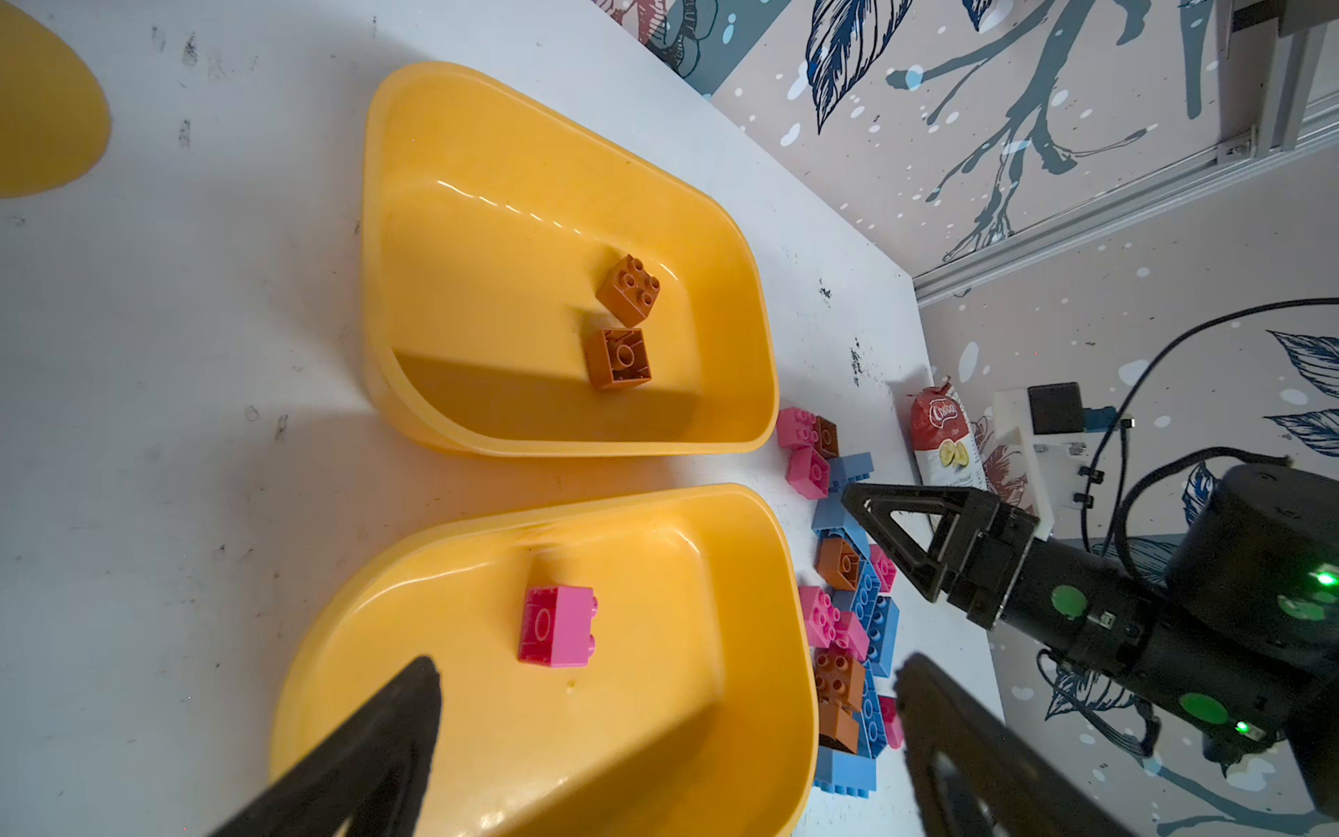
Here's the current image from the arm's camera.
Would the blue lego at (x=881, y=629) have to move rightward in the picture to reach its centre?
no

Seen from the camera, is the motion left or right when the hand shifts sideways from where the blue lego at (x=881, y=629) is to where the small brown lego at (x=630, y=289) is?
left

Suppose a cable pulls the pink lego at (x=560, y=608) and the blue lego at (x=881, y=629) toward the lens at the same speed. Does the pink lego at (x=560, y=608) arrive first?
yes

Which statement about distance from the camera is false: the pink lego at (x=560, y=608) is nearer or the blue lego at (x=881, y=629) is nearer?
the blue lego is nearer

